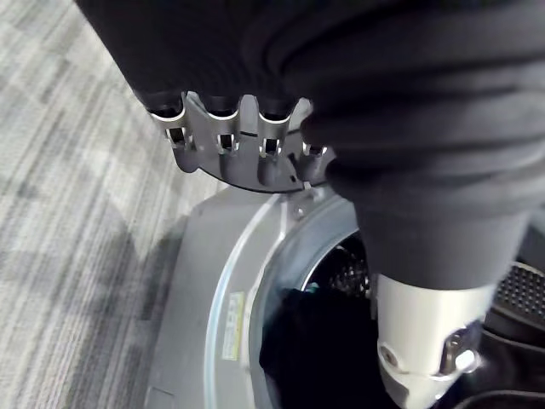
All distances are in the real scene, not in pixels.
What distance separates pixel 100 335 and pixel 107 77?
55.5 centimetres

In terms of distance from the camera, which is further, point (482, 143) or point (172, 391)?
point (172, 391)

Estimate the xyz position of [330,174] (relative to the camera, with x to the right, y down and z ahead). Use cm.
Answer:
(1.5, -1.1, 7.3)

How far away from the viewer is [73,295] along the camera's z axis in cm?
45.6

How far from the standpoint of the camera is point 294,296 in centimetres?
33.3

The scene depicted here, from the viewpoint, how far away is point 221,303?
14.57 inches

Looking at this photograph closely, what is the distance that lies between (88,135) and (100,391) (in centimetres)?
48.9

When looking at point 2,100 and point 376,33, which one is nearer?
point 376,33

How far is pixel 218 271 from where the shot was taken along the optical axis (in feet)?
1.329

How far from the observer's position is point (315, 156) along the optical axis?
217 mm

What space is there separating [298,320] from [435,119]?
11.58 inches

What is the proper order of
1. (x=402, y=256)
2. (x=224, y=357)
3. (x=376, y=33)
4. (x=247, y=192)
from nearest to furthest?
(x=376, y=33) → (x=402, y=256) → (x=224, y=357) → (x=247, y=192)

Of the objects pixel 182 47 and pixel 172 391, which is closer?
pixel 182 47

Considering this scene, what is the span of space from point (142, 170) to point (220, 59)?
0.618 meters

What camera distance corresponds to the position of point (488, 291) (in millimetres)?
67

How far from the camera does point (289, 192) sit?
0.330m

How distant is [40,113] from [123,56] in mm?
595

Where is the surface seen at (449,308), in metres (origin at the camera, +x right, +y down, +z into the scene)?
(0.045, 0.025, 0.068)

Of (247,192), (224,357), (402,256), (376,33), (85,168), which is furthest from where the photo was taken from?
(85,168)

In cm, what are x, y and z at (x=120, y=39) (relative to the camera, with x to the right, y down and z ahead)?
(-4.3, -4.7, 7.0)

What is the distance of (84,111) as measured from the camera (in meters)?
0.545

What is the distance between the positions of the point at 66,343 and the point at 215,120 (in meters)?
0.506

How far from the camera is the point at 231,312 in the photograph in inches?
13.86
